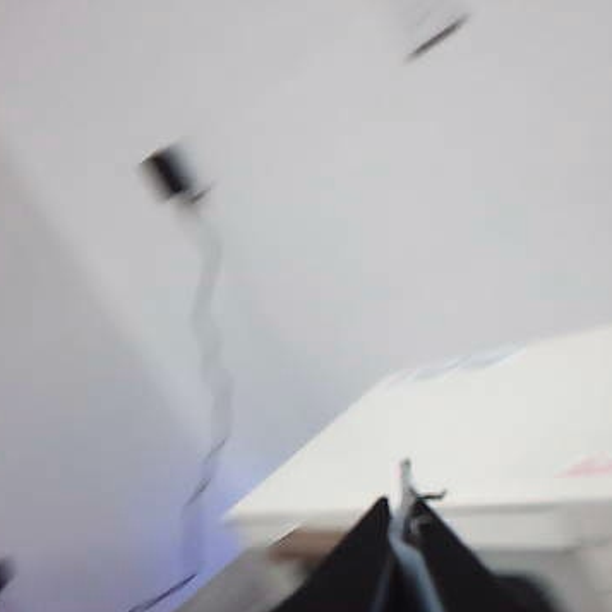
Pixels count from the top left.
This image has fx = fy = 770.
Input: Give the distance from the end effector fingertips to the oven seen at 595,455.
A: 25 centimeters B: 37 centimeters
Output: A
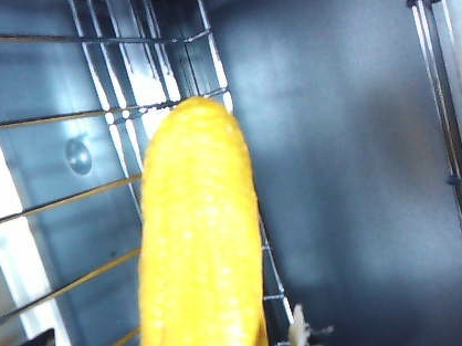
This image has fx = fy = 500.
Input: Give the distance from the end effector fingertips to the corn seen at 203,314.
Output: 1 centimeter
